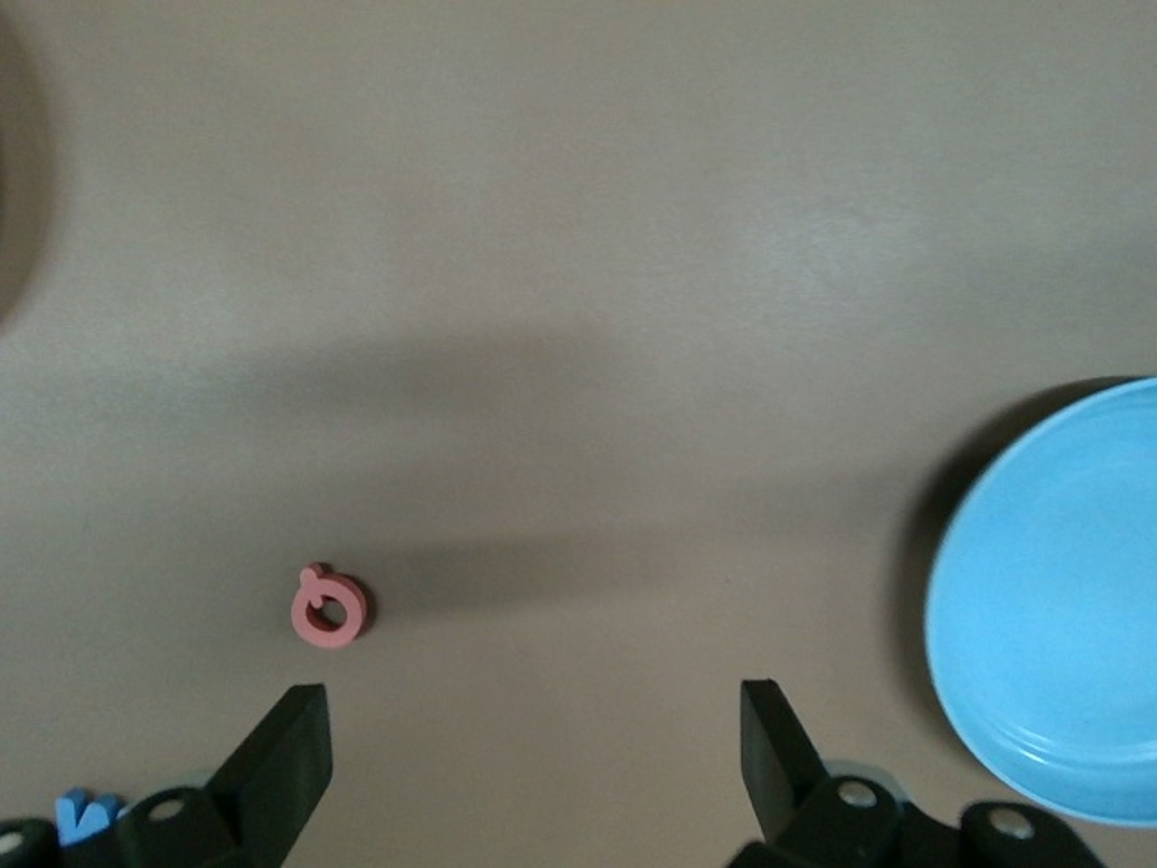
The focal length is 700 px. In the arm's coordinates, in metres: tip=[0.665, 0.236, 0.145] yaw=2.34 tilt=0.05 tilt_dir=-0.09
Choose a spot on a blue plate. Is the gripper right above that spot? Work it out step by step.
Blue plate: pixel (1069, 617)
Spot straight below the gripper: (568, 520)
Offset right in the image ≈ 0.223 m
Offset up in the image ≈ -0.046 m
Image right, in the arm's axes = (cos(yaw), sin(yaw)) = (cos(2.34), sin(2.34)) = (-0.696, 0.718)
Image up, in the arm's axes = (-sin(yaw), cos(yaw)) = (-0.718, -0.696)
Move = offset right × image right + offset up × image up = 0.223 × (-0.696, 0.718) + (-0.046) × (-0.718, -0.696) = (-0.122, 0.192) m
New position = tip + move = (0.665, 0.236) + (-0.122, 0.192) = (0.543, 0.428) m
Distance to move = √((-0.122)² + 0.192²) = 0.227 m
Lined up (within 0.02 m)? 0.227 ≥ 0.02, so no
